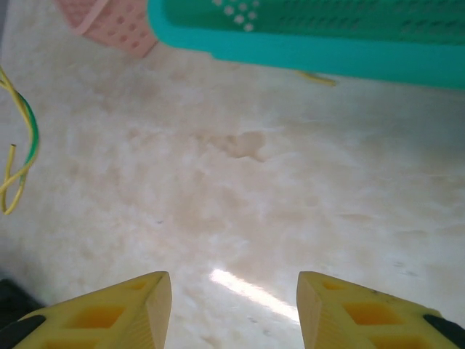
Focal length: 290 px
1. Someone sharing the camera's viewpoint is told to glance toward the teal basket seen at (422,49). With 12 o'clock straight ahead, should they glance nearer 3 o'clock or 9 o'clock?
3 o'clock
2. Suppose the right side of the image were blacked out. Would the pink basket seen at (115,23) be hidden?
No
